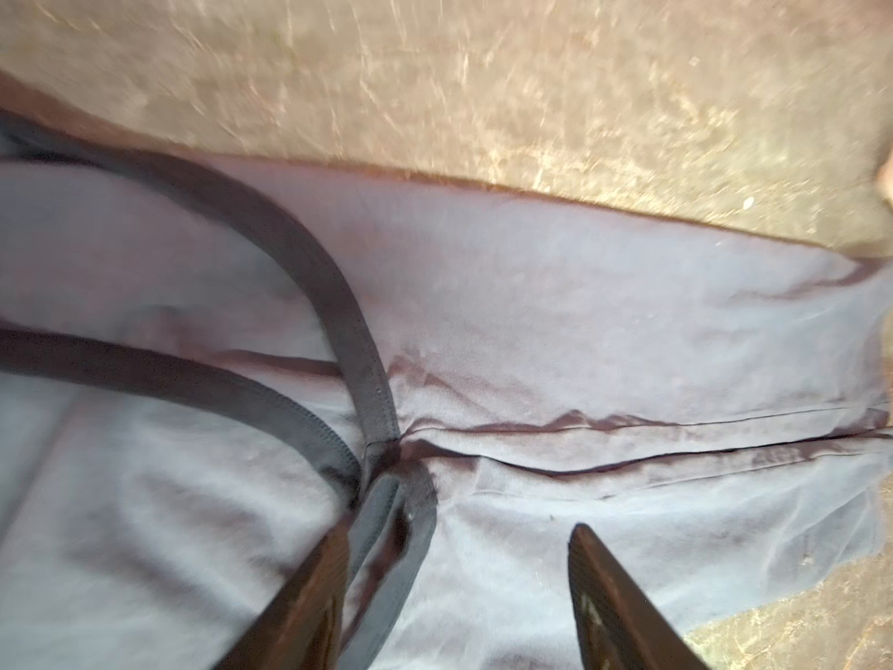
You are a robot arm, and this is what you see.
Lining my fingers up with the grey cloth near <586, 338> takes a sideways move of 8 centimeters to the right.
